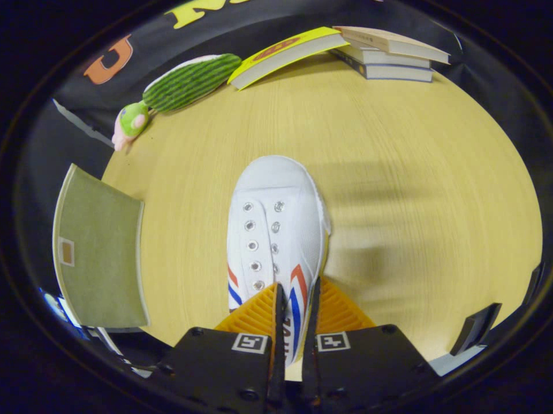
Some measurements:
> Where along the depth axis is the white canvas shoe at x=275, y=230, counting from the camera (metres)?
0.146
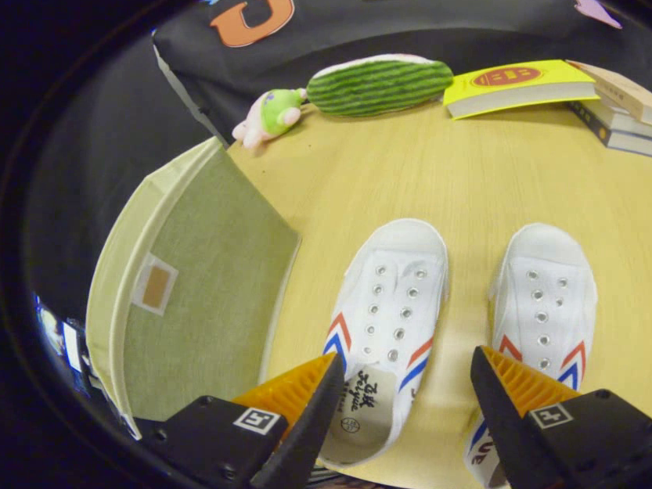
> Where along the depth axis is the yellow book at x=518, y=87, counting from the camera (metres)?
0.224
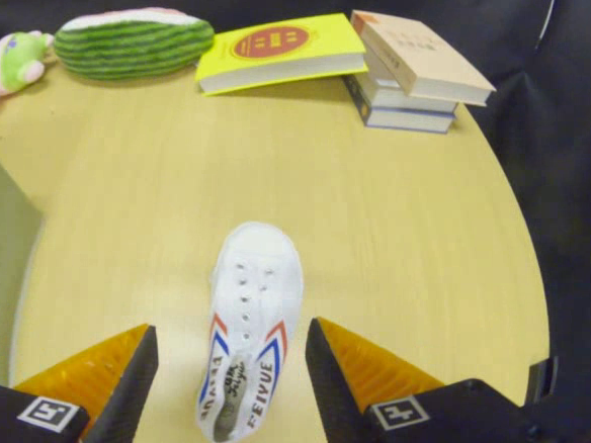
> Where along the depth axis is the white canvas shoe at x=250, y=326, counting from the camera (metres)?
0.261
